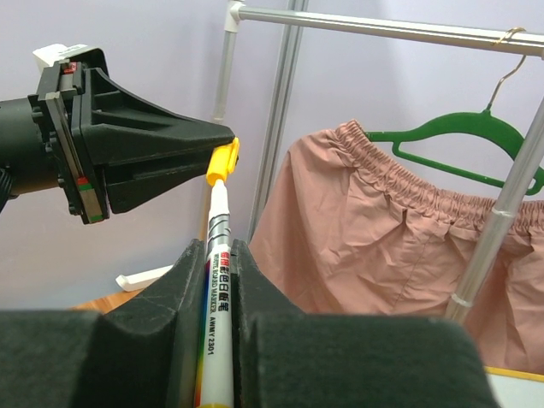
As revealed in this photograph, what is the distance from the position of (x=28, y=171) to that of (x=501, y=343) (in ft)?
1.695

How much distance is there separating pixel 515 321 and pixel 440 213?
0.463 ft

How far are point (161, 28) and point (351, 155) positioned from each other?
41.5 cm

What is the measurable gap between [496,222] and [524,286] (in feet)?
0.263

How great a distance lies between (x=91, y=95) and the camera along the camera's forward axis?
20.5 centimetres

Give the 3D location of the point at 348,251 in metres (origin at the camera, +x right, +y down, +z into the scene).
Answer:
(0.097, 0.062, 0.486)

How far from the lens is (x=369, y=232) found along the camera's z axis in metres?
0.477

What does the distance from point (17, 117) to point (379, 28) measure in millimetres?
418

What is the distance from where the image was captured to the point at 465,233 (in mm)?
445

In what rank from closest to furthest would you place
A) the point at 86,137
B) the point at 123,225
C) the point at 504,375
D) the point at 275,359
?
1. the point at 275,359
2. the point at 86,137
3. the point at 504,375
4. the point at 123,225

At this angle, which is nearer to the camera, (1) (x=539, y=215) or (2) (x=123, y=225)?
(1) (x=539, y=215)

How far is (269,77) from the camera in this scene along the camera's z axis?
2.782 feet

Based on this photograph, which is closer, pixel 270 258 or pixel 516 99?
pixel 516 99

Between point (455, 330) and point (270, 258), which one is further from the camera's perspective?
point (270, 258)

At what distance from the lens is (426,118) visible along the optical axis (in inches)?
26.77

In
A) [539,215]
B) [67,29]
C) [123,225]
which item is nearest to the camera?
[539,215]

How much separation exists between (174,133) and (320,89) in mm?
664

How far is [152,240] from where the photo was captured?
31.25 inches

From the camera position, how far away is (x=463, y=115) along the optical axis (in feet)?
1.372

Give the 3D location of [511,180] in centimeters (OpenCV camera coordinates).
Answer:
(24.2, -2.4, 39.7)

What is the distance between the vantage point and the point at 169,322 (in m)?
0.067

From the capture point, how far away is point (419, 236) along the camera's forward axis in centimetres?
45.5

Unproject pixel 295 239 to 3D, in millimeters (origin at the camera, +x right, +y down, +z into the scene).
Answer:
(32, 52, 540)
